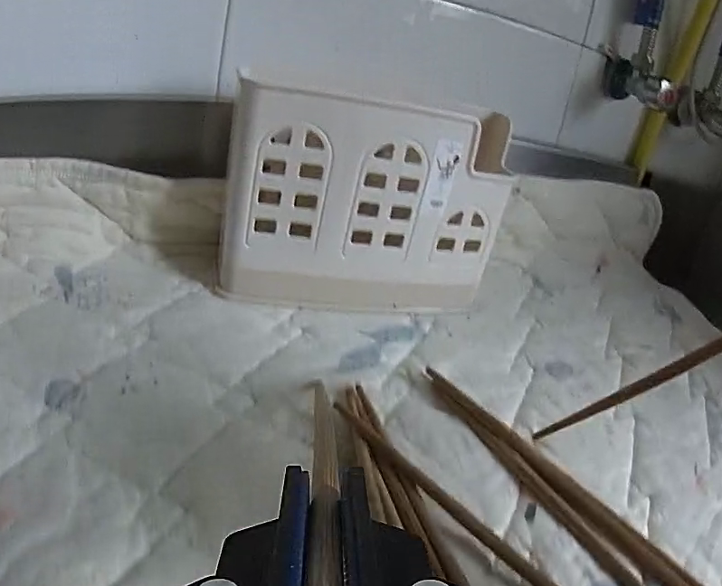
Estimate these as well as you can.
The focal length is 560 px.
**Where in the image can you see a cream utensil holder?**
(359,211)

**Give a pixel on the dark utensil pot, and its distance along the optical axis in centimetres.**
no dark utensil pot in view

